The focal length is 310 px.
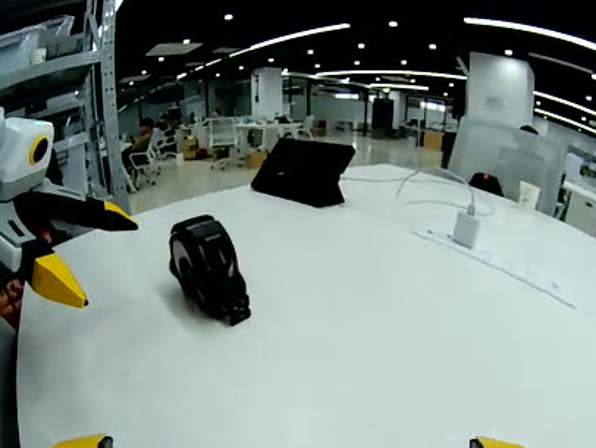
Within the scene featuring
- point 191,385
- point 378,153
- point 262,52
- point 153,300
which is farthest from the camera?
point 262,52

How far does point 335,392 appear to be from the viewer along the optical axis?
198 mm

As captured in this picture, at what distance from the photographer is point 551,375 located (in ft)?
0.641

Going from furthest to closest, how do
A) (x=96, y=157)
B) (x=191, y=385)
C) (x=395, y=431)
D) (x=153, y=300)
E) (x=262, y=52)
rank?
(x=262, y=52), (x=96, y=157), (x=153, y=300), (x=191, y=385), (x=395, y=431)

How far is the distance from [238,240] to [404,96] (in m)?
6.068

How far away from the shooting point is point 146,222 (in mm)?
560

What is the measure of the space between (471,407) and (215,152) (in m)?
5.208

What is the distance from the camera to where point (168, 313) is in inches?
11.34

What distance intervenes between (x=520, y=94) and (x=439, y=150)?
6.287 ft

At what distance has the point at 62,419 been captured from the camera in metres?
0.152

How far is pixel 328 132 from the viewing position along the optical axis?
5424mm

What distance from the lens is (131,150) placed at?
3.735 meters

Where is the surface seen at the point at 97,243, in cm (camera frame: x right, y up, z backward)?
(-36.0, -1.8, -47.9)

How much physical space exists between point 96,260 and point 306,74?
241.07 inches

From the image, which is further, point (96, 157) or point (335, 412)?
point (96, 157)

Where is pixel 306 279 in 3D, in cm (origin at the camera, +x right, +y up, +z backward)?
(0.9, -6.3, -34.8)

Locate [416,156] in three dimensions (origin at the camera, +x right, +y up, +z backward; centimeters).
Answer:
(185.6, 113.9, -465.5)

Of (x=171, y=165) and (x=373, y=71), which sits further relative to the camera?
(x=373, y=71)

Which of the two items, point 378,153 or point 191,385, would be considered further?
point 378,153

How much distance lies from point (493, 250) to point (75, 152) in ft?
4.191

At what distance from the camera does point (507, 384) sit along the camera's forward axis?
0.637 ft

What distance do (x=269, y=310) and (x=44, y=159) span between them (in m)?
0.270

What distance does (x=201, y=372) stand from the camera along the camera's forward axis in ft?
0.705
